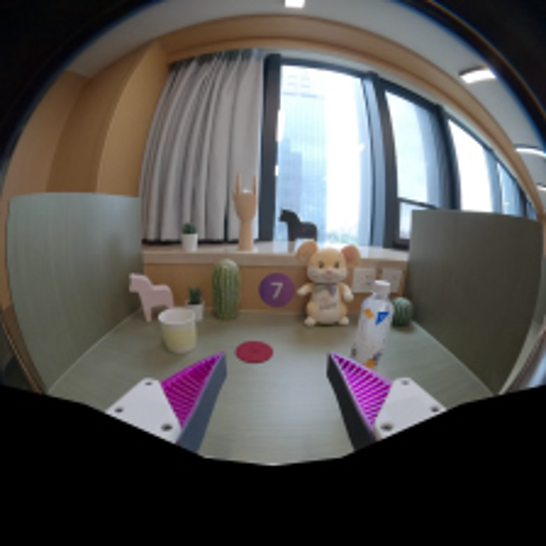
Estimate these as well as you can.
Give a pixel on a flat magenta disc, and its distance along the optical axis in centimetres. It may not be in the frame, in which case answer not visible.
(254,352), 48.6 cm
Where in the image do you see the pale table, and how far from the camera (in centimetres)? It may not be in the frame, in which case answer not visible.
(269,403), 32.6 cm
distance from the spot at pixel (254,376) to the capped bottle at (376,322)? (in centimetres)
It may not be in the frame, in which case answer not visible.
26.0 cm
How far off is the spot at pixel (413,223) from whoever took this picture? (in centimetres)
63.6 cm
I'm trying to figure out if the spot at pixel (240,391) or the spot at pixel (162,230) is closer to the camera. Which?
The spot at pixel (240,391)
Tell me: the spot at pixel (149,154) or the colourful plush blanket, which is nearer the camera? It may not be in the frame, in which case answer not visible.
not visible
